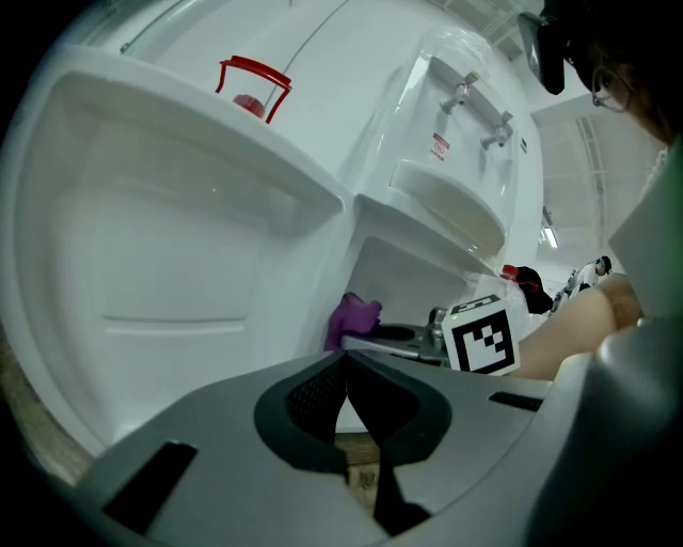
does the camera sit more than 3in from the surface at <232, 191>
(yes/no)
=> yes
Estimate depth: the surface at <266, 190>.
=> Seen from the camera, the surface at <266, 190> lies at a depth of 12.5cm.
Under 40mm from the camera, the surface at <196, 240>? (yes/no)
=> no
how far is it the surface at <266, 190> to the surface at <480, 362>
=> The distance of the surface at <266, 190> from the surface at <480, 362> is about 23.9cm.
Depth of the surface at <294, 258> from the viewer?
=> From the viewpoint of this photo, the surface at <294, 258> is 16.2cm away.
